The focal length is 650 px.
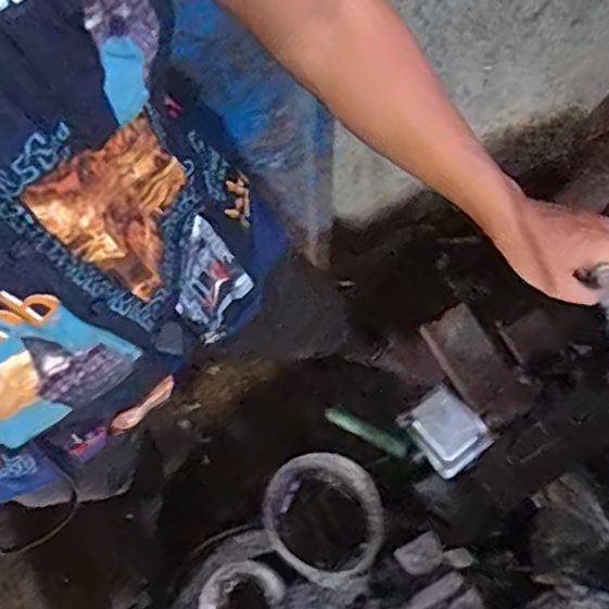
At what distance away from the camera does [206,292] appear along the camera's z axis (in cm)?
54.7

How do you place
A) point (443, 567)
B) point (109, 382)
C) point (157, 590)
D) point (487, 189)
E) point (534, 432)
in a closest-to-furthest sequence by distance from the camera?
point (109, 382)
point (487, 189)
point (443, 567)
point (534, 432)
point (157, 590)

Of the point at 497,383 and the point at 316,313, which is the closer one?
the point at 497,383

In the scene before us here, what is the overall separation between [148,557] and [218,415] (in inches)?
12.12

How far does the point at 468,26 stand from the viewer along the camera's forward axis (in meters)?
0.987

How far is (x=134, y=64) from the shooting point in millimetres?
292

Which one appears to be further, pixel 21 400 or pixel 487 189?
pixel 487 189

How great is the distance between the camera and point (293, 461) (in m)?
0.714

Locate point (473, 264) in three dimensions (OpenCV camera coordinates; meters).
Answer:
(0.386, -0.092, 1.469)

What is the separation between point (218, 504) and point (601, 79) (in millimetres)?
1176

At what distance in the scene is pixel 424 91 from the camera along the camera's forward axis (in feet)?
1.516

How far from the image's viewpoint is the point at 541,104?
1337 millimetres

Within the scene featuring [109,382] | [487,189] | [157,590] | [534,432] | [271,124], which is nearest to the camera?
[109,382]

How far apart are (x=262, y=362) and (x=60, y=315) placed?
1.083 metres

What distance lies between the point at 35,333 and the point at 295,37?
0.792 ft

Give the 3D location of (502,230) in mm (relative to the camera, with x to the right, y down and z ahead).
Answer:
(162, -60, 526)

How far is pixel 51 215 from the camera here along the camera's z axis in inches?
11.19

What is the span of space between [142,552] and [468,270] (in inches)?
36.05

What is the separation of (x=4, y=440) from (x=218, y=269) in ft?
0.725

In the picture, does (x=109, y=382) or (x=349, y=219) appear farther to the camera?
(x=349, y=219)

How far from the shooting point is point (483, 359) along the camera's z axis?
1.228m

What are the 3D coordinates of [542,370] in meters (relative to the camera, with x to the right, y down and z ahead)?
(0.436, 0.121, 1.186)

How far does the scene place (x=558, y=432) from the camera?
1.112 metres
